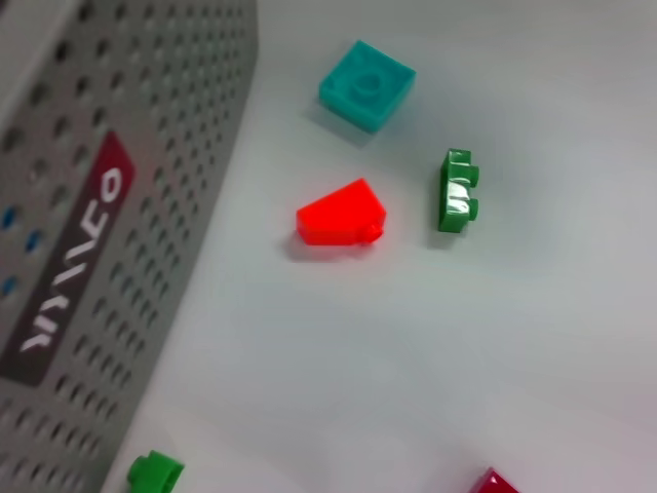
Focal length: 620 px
Let me know whether point x=198, y=53 is farther from the camera than 46 cm. Return a boolean. False
In this picture, how far from the camera is point x=324, y=286? Use a full sentence. The picture puts point x=324, y=286 at a depth of 24.9 cm.
checking depth order, point x=610, y=213 or point x=191, y=185 nearer the camera? Use a full sentence. Of point x=610, y=213 and point x=191, y=185, the camera is closer to point x=191, y=185.
Quick one: depth of point x=143, y=183? Use a full sentence. Judging by eye, point x=143, y=183 is 16.8 cm from the camera.
Which is at a greater distance from the camera, point x=73, y=458 or point x=593, y=266? Use a full sentence. Between point x=73, y=458 and point x=593, y=266, the object deeper in the scene is point x=593, y=266.
If you measured straight from point x=593, y=266 to point x=143, y=183 with a ruler, what would you get? Use a full sentence. Measured point to point, point x=593, y=266 and point x=143, y=183 are 18.2 cm apart.
If you measured straight from point x=610, y=213 to point x=73, y=458 with a ruler, what would you get? Use a full sentence. The distance from point x=610, y=213 to point x=73, y=458 is 22.2 cm.
